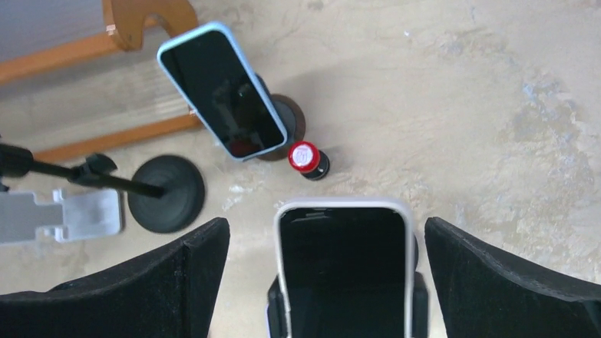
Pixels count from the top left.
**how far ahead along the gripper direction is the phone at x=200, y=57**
roughly 0.211 metres

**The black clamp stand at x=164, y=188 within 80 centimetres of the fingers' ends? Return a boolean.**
true

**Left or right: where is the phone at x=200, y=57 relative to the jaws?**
left

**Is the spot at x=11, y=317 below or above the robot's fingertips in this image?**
below

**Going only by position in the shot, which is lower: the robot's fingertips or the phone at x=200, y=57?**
the robot's fingertips

